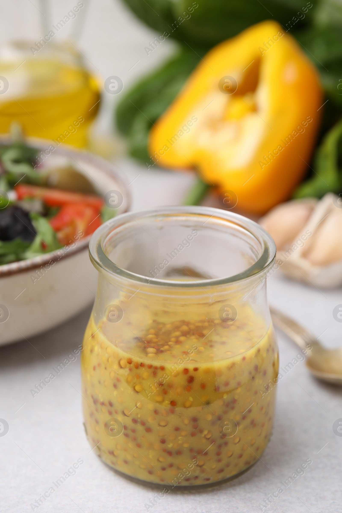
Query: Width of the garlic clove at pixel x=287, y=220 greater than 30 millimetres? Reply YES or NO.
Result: NO.
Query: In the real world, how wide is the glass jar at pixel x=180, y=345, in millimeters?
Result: 64
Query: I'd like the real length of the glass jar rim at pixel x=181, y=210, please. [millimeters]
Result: 63
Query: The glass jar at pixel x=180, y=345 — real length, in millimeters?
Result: 92
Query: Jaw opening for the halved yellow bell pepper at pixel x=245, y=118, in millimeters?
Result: 74
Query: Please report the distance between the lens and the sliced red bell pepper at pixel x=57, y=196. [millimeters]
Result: 373
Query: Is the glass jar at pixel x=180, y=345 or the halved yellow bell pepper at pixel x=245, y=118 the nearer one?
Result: glass jar
